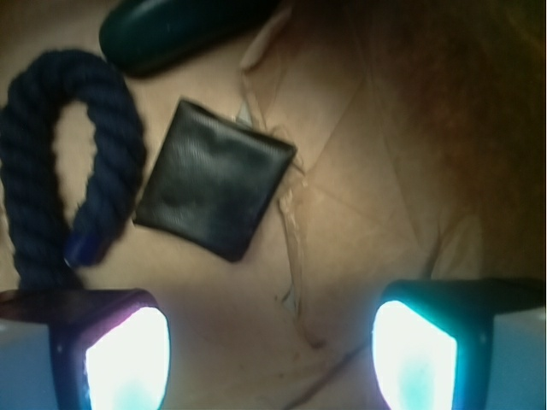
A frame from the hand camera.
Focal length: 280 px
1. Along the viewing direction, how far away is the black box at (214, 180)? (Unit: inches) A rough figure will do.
The depth is 4 in.
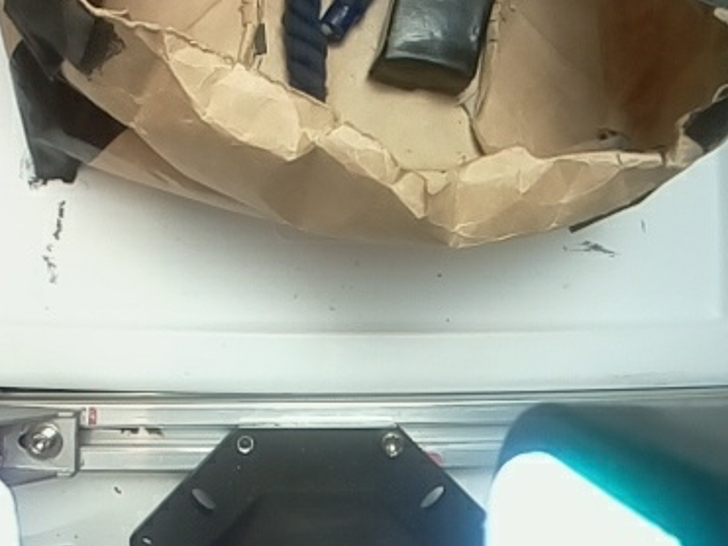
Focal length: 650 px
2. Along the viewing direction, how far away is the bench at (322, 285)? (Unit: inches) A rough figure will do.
The depth is 11 in.
